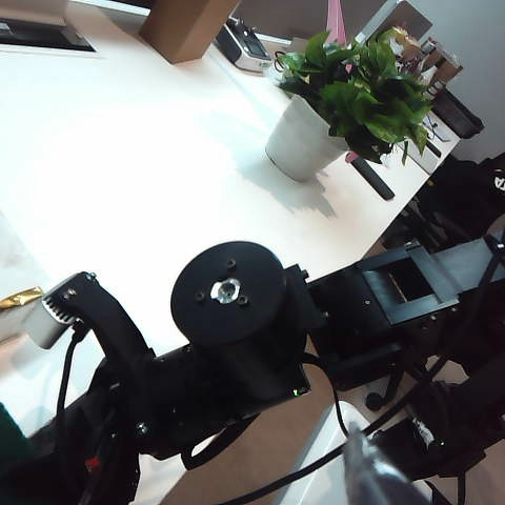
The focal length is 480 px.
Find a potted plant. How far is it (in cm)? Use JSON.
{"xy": [355, 104], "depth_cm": 79.2}
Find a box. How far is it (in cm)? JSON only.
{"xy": [179, 28], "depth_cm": 94.2}
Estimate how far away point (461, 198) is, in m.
2.82
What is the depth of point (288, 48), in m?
1.65
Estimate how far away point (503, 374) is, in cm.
43.4
